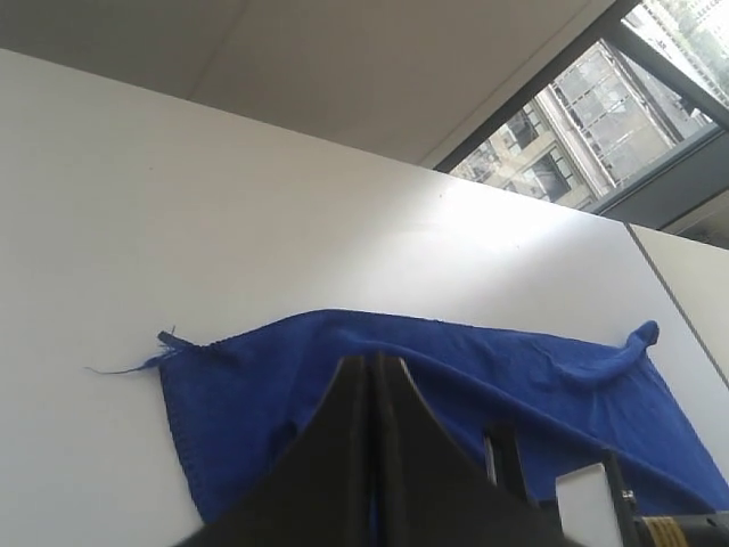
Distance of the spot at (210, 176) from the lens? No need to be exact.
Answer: 43 centimeters
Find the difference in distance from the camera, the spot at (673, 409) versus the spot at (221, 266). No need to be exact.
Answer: 28 centimeters
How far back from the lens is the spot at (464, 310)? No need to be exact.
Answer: 53 centimeters
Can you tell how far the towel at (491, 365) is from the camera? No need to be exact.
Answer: 49 centimeters
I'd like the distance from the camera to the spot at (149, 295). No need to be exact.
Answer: 33 centimeters
